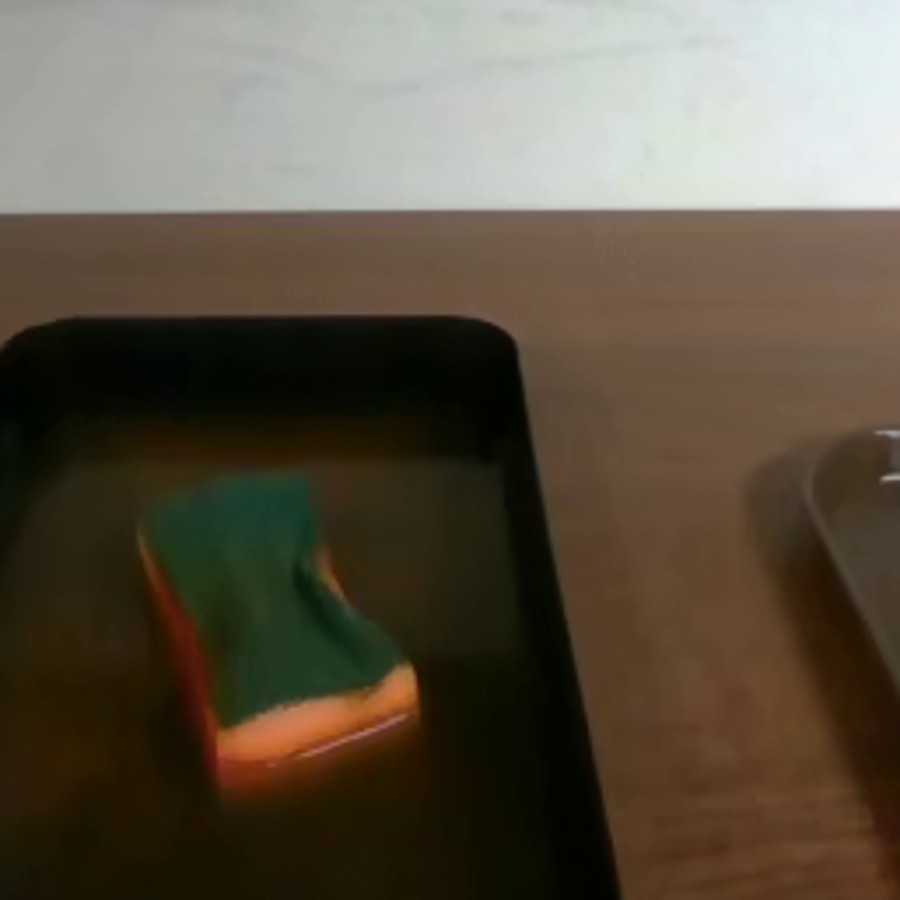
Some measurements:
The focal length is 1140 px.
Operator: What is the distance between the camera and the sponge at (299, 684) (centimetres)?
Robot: around 29.8 cm
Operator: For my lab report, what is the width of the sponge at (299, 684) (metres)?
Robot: around 0.049 m
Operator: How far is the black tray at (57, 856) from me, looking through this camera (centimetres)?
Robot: around 27.4 cm
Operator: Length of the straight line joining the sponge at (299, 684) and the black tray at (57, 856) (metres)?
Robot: around 0.070 m
